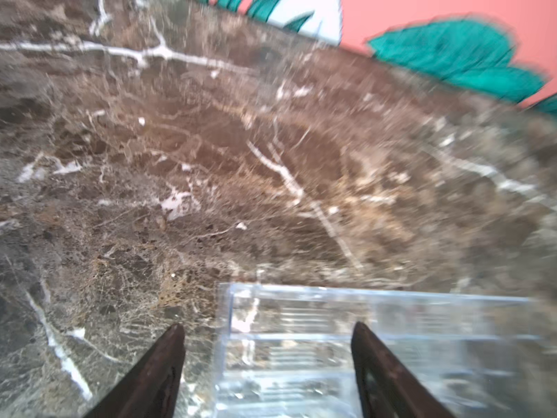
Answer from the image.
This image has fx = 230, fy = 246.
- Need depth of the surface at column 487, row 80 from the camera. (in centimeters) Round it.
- 42 cm
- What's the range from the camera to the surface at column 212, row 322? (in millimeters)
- 193 mm
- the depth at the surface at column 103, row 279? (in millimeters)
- 177 mm
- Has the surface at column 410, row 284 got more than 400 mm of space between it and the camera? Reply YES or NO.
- NO
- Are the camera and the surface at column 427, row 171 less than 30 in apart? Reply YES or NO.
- YES
